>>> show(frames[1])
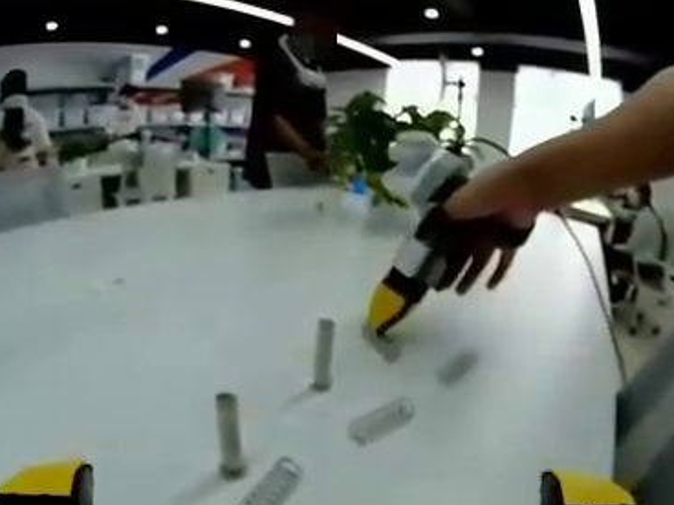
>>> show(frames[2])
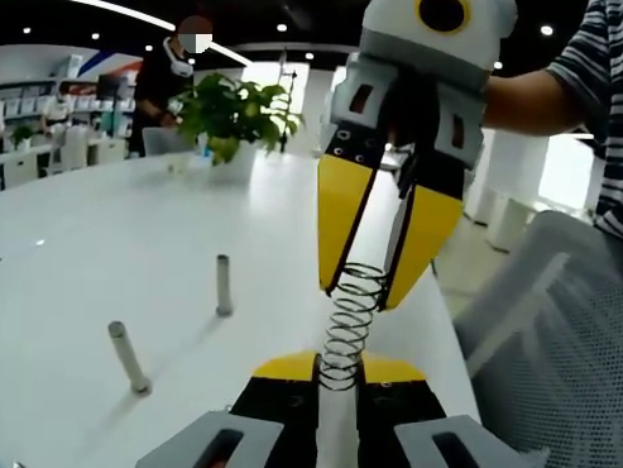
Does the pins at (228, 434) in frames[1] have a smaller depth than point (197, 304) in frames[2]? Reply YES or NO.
YES
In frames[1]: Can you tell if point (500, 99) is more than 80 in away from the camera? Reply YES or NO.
YES
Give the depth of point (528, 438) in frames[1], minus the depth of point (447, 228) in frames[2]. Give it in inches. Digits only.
6.2
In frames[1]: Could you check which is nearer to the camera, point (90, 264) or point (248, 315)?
point (248, 315)
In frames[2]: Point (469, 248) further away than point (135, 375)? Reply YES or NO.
YES
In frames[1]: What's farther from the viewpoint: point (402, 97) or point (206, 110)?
point (402, 97)
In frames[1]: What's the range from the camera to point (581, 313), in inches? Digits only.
19.4
